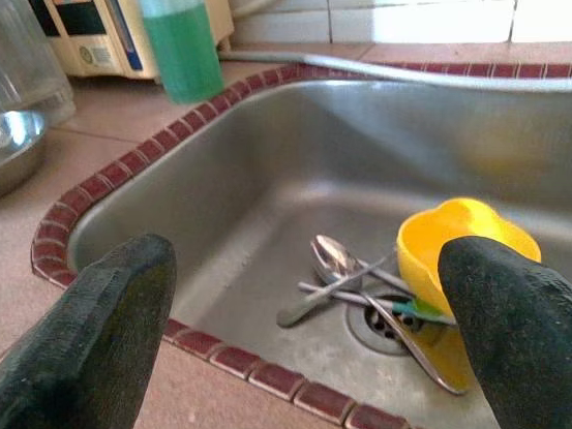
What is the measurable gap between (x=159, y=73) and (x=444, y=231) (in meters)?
0.308

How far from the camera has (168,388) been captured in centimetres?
16.0

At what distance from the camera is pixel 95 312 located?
0.064 m

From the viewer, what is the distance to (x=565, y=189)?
0.370 m

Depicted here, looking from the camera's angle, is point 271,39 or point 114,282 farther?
point 271,39

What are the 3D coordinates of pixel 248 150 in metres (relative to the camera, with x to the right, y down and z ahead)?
(-0.040, -0.068, 0.445)

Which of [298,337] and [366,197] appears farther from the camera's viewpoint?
[366,197]

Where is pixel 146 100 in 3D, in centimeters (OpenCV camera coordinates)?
(-14.9, -12.1, 44.1)

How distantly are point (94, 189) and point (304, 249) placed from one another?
219mm

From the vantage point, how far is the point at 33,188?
12.51 inches

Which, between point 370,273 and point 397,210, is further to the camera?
point 397,210

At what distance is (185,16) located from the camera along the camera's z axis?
0.367m

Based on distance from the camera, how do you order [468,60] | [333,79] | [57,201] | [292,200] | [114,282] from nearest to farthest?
1. [114,282]
2. [57,201]
3. [468,60]
4. [333,79]
5. [292,200]

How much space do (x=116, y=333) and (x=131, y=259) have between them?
17 mm

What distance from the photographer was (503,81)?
0.348m

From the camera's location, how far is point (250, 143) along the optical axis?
0.445 meters

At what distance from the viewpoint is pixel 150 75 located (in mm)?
425

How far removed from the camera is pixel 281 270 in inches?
16.84

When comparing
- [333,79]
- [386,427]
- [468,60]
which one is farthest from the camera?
[333,79]

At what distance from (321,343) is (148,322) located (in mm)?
295

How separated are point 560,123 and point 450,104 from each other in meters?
0.087

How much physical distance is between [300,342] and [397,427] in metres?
0.226

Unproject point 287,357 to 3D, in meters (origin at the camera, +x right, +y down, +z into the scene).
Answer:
(0.000, 0.120, 0.349)
